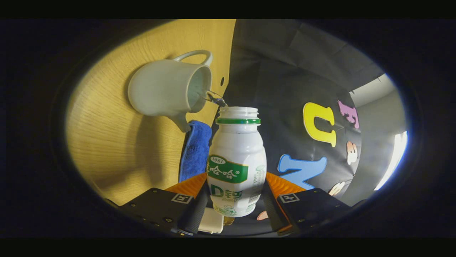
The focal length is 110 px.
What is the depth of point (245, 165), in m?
0.086
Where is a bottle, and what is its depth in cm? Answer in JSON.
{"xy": [236, 159], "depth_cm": 8.5}
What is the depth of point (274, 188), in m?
0.090
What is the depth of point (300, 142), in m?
0.513
